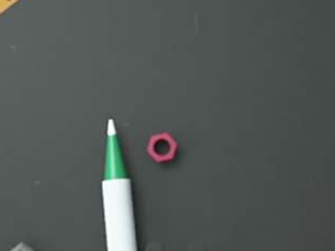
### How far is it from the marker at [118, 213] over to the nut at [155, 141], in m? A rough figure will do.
Looks like 0.04 m.

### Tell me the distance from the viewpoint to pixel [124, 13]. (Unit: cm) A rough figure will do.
It's 22 cm away.

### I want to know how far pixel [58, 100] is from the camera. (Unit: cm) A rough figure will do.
Maybe 21 cm.

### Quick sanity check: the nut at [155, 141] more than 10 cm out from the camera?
yes

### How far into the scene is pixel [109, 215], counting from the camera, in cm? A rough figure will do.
Its depth is about 19 cm.

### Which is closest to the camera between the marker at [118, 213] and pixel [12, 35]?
The marker at [118, 213] is nearer the lens.

